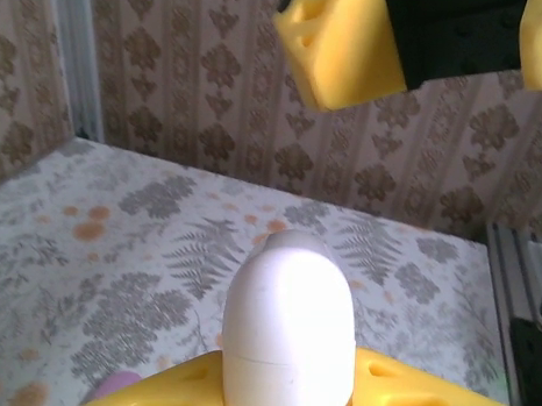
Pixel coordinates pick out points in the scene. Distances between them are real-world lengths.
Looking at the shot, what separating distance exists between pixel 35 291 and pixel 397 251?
46.3cm

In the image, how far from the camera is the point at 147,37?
0.742 metres

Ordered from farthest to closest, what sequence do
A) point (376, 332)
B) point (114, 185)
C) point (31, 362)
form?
point (114, 185), point (376, 332), point (31, 362)

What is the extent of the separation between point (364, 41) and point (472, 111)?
0.567 metres

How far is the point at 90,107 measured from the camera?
82.9cm

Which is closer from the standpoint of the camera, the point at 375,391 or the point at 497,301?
the point at 375,391

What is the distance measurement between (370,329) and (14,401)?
363 millimetres

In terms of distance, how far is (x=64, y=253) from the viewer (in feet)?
1.848

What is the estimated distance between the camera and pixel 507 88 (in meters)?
0.613

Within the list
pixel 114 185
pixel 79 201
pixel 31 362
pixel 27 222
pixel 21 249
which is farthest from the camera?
pixel 114 185

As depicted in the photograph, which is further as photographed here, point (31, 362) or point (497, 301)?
point (497, 301)

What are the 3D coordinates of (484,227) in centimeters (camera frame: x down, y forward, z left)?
(3.9, 72.5, -34.5)

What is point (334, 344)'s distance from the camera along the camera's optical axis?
0.066 m

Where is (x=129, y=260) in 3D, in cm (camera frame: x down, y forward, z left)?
(7.1, 56.7, 17.6)

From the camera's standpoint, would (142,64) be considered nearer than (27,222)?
No

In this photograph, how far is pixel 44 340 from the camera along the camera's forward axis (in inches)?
17.99

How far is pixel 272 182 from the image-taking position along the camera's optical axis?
0.812 m

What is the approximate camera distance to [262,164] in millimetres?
801

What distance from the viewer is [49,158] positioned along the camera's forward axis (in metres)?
0.739

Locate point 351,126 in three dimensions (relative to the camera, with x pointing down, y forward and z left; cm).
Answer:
(-12.0, 71.0, -12.7)

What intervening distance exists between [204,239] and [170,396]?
550 millimetres

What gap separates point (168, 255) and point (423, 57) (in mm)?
464

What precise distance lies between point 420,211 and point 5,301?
604 millimetres
